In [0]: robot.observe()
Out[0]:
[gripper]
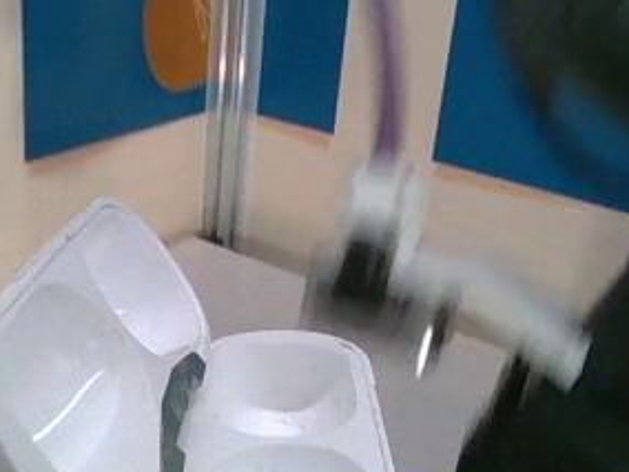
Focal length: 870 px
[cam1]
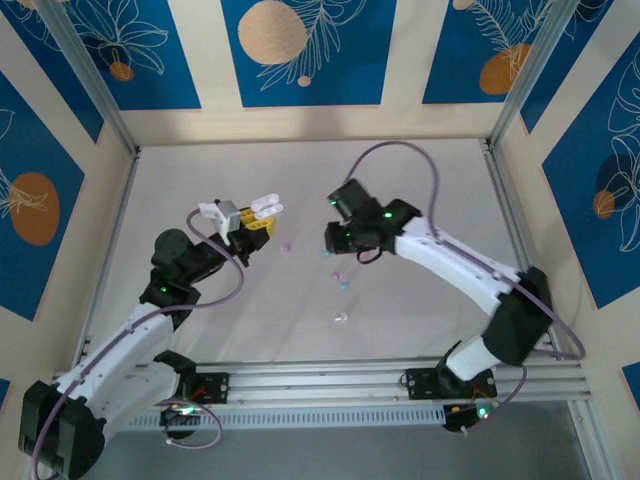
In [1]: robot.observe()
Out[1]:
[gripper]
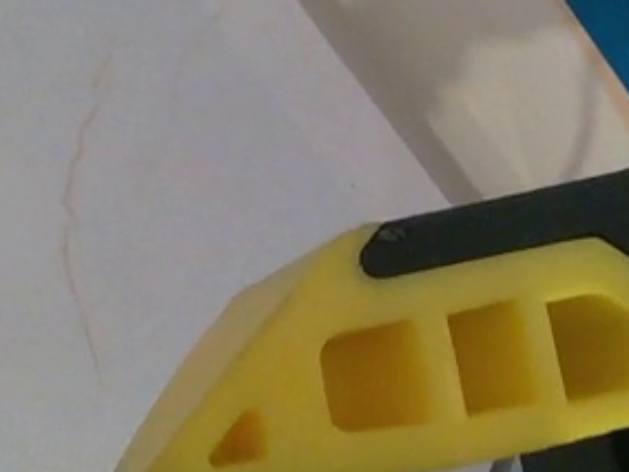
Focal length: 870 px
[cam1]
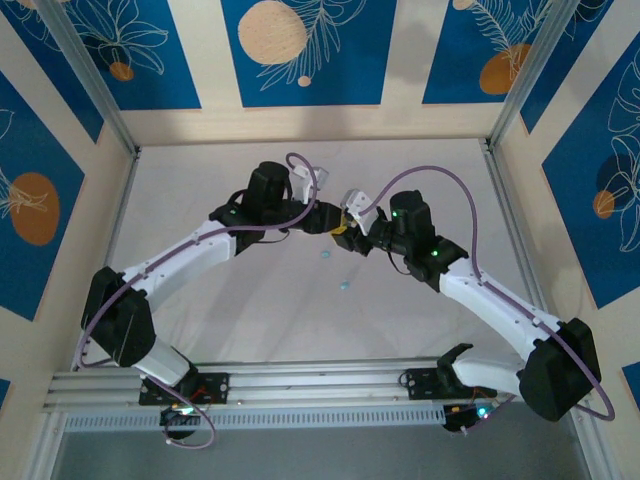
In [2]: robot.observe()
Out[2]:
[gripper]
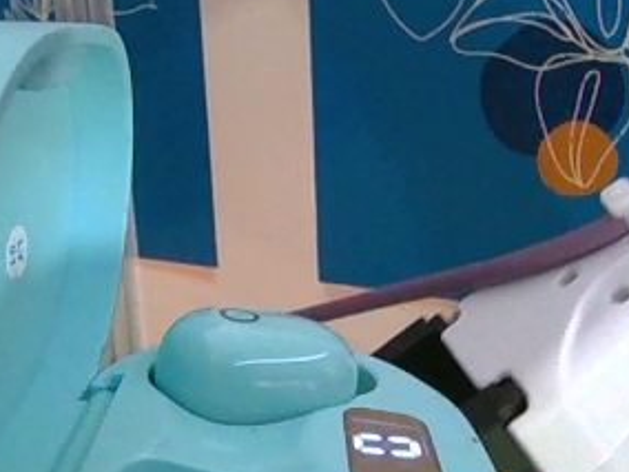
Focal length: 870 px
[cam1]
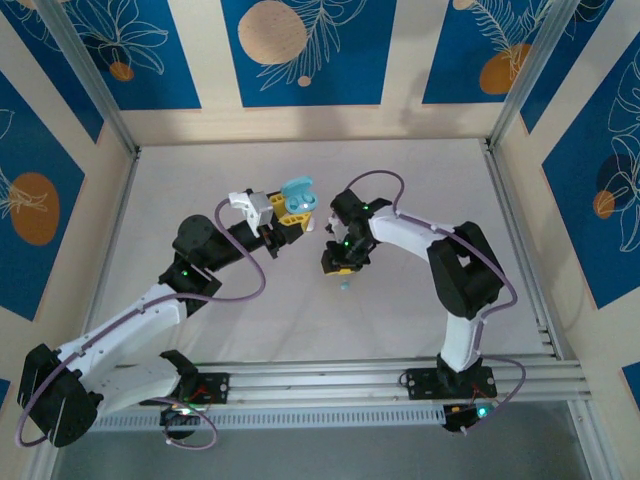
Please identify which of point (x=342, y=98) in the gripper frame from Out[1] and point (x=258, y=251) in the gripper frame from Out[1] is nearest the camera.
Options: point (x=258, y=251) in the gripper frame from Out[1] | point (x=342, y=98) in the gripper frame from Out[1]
point (x=258, y=251) in the gripper frame from Out[1]
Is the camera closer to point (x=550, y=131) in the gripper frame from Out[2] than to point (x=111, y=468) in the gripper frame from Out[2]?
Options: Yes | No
No
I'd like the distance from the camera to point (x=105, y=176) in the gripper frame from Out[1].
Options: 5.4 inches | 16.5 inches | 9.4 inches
16.5 inches
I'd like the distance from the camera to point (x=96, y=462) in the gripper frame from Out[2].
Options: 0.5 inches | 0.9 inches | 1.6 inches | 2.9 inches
2.9 inches
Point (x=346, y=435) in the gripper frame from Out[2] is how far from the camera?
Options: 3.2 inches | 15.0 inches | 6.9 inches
3.2 inches
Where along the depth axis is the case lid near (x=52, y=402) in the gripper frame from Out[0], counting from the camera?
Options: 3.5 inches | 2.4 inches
2.4 inches
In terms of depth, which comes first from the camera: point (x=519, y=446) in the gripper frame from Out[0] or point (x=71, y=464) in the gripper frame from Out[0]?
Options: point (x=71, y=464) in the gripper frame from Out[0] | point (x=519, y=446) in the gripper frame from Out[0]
point (x=71, y=464) in the gripper frame from Out[0]
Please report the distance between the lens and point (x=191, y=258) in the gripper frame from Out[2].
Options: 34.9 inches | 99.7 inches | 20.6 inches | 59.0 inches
34.9 inches
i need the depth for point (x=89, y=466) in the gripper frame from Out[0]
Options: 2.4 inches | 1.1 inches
2.4 inches
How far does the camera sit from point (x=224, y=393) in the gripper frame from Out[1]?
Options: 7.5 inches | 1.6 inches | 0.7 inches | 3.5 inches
3.5 inches
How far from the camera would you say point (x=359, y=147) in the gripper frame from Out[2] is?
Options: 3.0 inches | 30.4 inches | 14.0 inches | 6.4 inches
30.4 inches
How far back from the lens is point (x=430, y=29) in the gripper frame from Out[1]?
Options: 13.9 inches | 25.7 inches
25.7 inches
